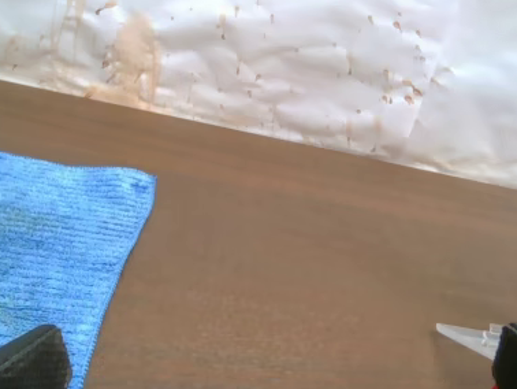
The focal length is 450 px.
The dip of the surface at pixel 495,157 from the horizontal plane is 85 deg.
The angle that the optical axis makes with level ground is 30 deg.
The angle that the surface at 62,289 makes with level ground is 1 deg.
